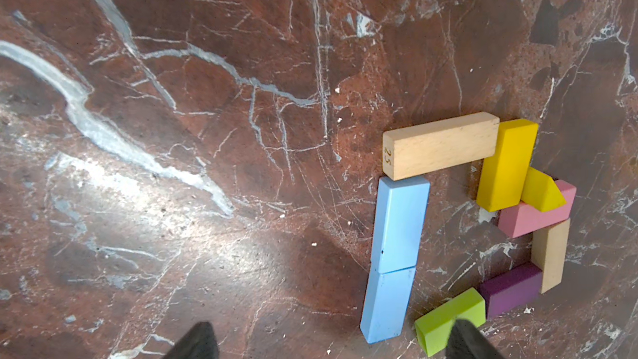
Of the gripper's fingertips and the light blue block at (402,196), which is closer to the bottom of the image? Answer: The gripper's fingertips.
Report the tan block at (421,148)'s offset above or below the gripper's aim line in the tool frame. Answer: 0.6 centimeters up.
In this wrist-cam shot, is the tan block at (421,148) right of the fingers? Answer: Yep.
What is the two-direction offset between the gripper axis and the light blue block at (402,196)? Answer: 4.3 centimeters right, 2.2 centimeters down.
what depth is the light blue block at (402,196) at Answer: About 19.7 centimeters.
